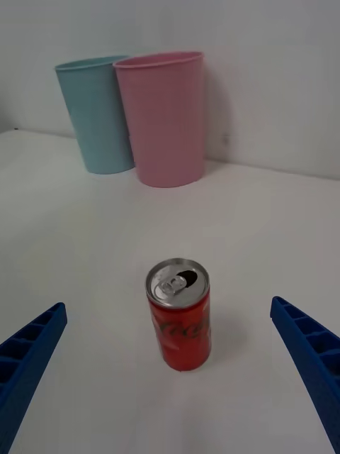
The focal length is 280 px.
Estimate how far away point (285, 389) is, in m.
0.24
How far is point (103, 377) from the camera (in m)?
0.27
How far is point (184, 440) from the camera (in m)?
0.22
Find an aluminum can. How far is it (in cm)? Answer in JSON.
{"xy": [178, 313], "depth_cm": 21.0}
